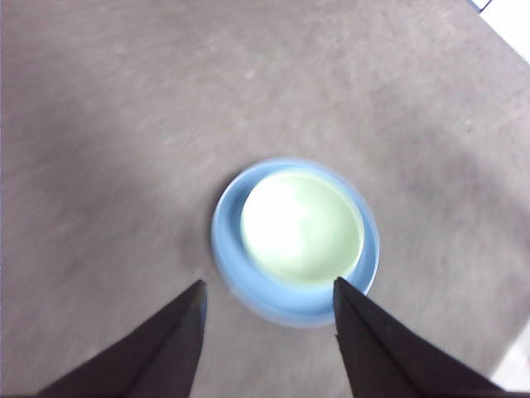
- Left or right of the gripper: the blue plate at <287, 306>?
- right
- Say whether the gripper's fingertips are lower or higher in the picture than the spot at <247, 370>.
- higher
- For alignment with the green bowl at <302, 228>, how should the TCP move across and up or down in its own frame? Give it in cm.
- right by 3.8 cm, down by 12.4 cm
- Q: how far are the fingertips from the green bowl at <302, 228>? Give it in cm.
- about 34.2 cm
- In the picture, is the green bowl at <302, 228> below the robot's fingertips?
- no
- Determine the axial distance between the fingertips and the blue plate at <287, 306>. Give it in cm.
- about 24.3 cm
